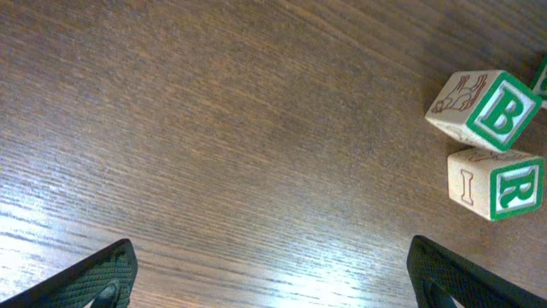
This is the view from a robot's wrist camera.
- gripper-frame in-plane end effector move to the block located at (485,106) (inches; use signs: + is left and down): [-3.9, -1.4]
- the block located at (485,106) observed depth (inches): 5.1
